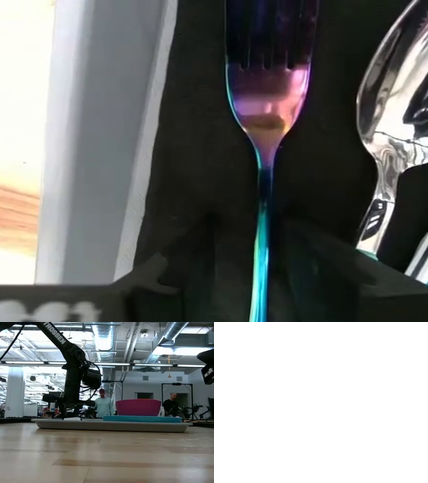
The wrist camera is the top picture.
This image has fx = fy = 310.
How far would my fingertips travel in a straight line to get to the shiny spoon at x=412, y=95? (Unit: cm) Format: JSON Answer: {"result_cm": 6.5}
